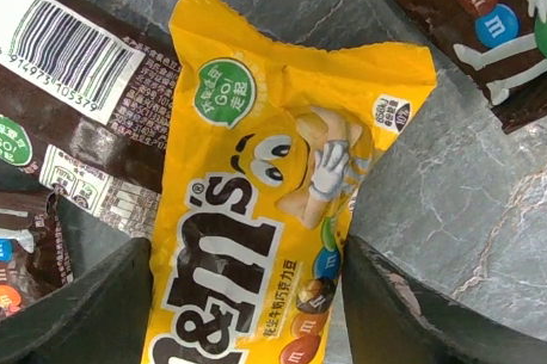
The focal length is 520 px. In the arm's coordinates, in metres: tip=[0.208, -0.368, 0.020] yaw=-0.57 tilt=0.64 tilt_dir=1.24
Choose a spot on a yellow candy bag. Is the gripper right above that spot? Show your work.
Yellow candy bag: pixel (264, 244)
Where the gripper would land: (245, 249)
Error right in the image ≈ 0.009 m
Error up in the image ≈ 0.010 m
Image right, in the arm's axes = (cos(yaw), sin(yaw)) = (cos(-0.57), sin(-0.57)) = (0.842, -0.540)
Image up, in the arm's axes = (-sin(yaw), cos(yaw)) = (0.540, 0.842)
Move = error right × image right + error up × image up = 0.009 × (0.842, -0.540) + 0.010 × (0.540, 0.842) = (0.013, 0.004) m
New position = tip + move = (0.208, -0.368) + (0.013, 0.004) = (0.221, -0.364) m
Length of the move = √(0.013² + 0.004²) = 0.014 m
Lined up (within 0.02 m)? 0.014 < 0.02, so yes
